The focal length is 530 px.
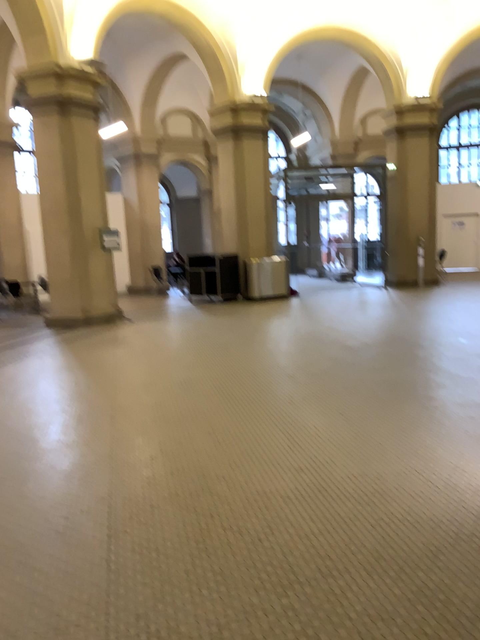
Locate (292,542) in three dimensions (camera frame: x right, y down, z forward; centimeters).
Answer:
(26, 111, 264)

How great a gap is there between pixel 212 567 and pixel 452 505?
137 cm

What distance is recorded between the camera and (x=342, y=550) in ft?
8.40

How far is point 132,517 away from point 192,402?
200 centimetres

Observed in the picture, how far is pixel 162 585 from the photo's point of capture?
93.3 inches

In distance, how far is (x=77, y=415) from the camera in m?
4.71

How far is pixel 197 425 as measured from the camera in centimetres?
437

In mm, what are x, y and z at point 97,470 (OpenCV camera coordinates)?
(-970, 1027, 3604)

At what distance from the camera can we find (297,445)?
387 centimetres

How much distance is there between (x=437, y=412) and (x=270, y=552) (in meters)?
2.34

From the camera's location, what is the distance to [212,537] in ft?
8.92

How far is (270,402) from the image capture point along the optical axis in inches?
190

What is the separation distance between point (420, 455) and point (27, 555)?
2462 mm

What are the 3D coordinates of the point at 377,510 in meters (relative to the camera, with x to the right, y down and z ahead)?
(0.74, 1.05, 2.91)

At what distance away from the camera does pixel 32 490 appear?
3.38m

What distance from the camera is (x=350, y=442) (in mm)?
3861

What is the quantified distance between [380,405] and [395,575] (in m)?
2.33
